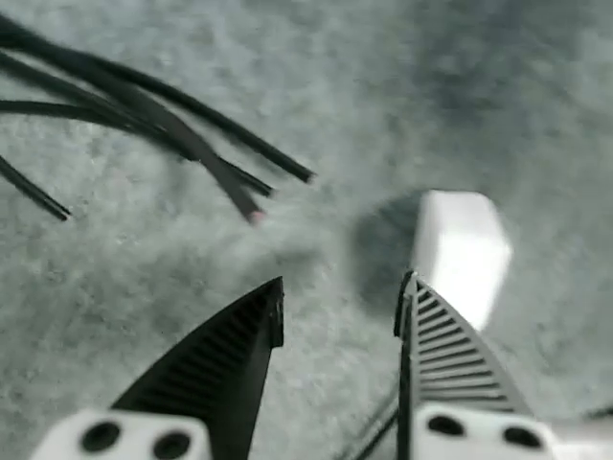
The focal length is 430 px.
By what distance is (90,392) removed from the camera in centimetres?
18.2

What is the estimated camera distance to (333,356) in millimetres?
183

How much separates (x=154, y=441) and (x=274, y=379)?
0.122 m

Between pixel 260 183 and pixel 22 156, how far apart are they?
0.076m

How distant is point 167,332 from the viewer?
0.555 feet

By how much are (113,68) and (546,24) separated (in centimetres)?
12.8

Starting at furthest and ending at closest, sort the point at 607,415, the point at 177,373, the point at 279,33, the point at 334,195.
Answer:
the point at 607,415
the point at 334,195
the point at 279,33
the point at 177,373

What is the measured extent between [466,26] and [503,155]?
0.044 metres

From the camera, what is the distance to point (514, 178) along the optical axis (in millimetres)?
150

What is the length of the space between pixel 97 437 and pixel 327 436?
0.155 metres

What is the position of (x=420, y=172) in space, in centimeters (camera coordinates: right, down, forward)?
(3.9, -2.0, 14.7)

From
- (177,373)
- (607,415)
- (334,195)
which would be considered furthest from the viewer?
(607,415)

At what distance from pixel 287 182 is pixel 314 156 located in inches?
0.50

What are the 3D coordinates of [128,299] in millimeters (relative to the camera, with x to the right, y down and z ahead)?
(-66, 25, 162)

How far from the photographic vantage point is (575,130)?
143mm

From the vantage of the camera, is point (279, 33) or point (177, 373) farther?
point (279, 33)

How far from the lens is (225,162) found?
14.2 cm

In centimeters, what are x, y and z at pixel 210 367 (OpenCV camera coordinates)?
(-2.1, 2.9, 9.4)

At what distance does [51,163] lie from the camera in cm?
14.0

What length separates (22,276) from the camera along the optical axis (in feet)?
0.519

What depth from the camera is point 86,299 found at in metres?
0.162

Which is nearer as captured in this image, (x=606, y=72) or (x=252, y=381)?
(x=252, y=381)

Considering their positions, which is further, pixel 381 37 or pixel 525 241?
pixel 525 241
